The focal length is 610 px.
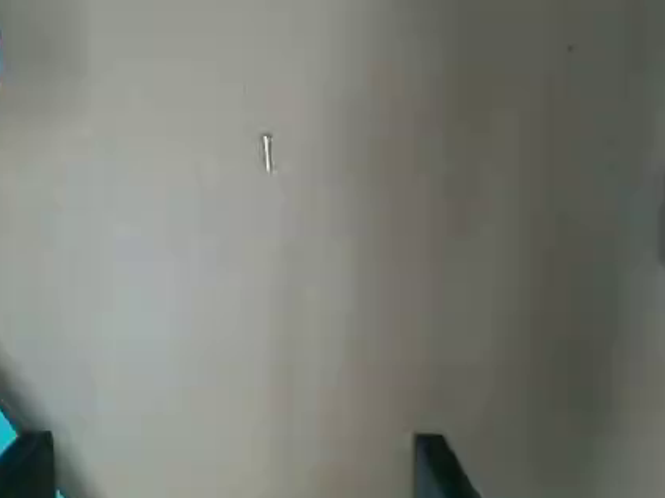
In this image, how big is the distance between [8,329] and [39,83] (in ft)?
0.816

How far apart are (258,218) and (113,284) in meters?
0.159

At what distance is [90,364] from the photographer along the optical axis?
603 mm

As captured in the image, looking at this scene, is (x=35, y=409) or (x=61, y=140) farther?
(x=35, y=409)

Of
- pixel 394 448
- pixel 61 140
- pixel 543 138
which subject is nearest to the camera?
pixel 61 140

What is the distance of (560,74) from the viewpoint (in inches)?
22.98

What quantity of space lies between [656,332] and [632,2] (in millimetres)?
323

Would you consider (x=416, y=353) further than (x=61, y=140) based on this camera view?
Yes

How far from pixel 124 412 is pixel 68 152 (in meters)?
0.273

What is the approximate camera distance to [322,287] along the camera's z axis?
0.608 m

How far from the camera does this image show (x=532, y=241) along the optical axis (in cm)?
61.7

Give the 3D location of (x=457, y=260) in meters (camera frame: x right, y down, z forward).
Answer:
(0.121, 0.012, 0.614)

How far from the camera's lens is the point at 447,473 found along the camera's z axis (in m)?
0.122

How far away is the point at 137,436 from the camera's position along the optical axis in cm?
62.5

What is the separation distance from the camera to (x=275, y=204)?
0.585 metres

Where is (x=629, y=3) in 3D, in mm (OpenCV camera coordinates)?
(267, -222, 576)

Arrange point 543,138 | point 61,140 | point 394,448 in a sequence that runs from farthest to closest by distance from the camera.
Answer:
point 394,448 → point 543,138 → point 61,140

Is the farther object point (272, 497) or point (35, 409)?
point (272, 497)

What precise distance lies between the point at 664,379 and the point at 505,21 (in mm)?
400

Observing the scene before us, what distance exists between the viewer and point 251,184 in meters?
0.579

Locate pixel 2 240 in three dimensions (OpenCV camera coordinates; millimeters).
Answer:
(-325, -8, 568)

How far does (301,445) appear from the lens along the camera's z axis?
0.643 meters

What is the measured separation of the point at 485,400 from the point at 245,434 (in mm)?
252
